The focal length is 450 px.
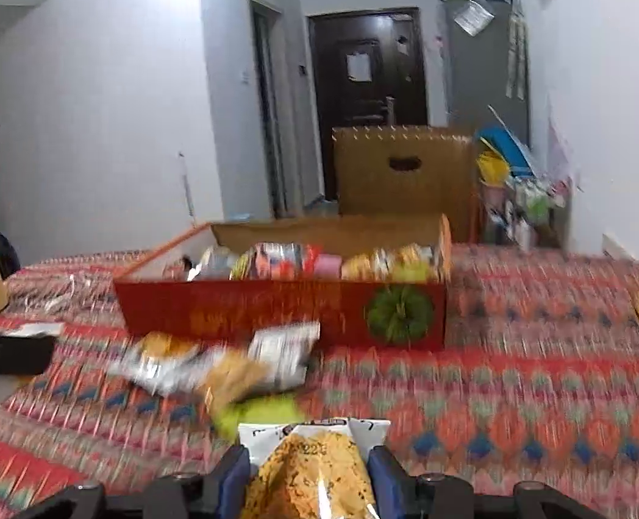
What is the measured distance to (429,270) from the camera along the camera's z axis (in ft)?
1.66

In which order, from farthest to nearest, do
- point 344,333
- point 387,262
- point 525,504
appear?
point 387,262 → point 344,333 → point 525,504

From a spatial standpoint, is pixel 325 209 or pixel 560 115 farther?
pixel 325 209

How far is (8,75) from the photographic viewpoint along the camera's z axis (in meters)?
3.05

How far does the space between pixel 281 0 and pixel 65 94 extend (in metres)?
2.20

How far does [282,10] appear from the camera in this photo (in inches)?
154.90

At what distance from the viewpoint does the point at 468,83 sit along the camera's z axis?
2.74 m

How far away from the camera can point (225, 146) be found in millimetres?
3006

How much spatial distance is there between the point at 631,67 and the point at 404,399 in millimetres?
1283

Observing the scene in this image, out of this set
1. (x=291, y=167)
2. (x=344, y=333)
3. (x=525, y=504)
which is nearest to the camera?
(x=525, y=504)

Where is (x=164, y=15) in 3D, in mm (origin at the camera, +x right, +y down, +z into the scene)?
(-994, -1692, 2611)

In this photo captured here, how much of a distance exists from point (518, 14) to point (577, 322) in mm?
2875

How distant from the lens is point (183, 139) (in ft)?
9.44

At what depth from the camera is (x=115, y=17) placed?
2684 mm

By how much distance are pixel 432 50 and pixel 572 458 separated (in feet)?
15.77

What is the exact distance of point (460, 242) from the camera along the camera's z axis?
120.3 centimetres

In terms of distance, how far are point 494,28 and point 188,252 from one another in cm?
284.5

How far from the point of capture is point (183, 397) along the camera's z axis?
0.34 metres

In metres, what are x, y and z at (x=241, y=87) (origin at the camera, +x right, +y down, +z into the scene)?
(-0.569, -1.316, 3.216)

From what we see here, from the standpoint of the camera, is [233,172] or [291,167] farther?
[291,167]

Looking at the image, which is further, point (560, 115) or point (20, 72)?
point (20, 72)

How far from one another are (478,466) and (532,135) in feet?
9.43

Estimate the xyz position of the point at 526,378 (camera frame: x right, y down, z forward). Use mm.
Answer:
(165, 88, 323)
